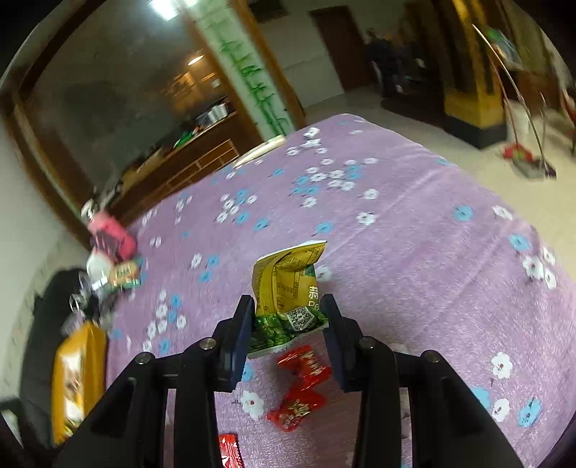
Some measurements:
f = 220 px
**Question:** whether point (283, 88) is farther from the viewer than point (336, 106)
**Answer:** no

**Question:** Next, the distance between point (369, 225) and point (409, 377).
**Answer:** Around 18.2 centimeters, point to point.

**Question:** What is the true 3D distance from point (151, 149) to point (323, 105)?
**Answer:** Around 330.5 centimeters, point to point.

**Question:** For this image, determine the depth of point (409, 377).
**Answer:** 6.1 centimeters from the camera.

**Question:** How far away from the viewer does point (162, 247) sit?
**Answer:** It's 40.2 centimeters away.

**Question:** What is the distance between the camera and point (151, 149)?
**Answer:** Its depth is about 110.6 centimeters.

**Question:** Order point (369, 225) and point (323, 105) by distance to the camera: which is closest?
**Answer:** Point (369, 225) is the nearer one.

